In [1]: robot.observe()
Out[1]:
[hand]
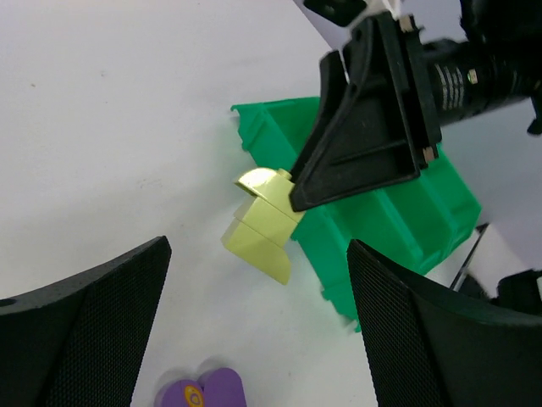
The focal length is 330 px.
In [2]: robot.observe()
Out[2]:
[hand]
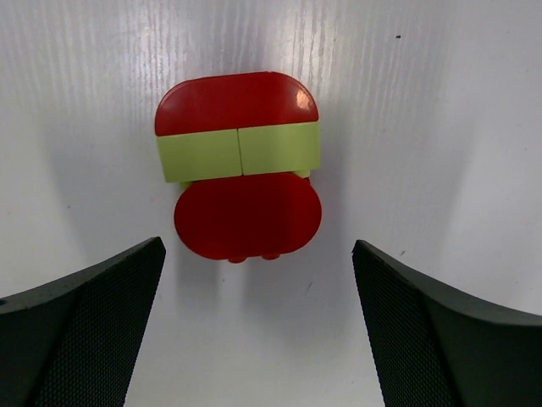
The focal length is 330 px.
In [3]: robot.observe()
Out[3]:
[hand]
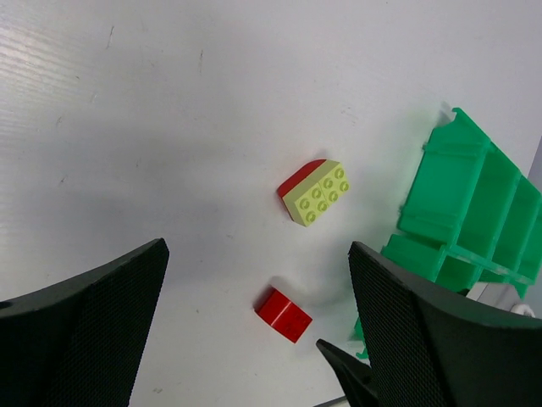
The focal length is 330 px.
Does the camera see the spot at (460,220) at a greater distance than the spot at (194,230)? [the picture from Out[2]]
yes
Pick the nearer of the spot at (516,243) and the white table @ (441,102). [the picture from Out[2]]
white table @ (441,102)
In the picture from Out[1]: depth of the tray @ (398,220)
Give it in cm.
46
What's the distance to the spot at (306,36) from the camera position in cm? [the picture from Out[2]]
14
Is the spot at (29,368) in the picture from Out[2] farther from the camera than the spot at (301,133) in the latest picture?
no
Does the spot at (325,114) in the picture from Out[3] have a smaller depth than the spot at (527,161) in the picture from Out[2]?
no
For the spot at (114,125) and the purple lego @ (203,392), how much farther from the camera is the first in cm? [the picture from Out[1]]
11
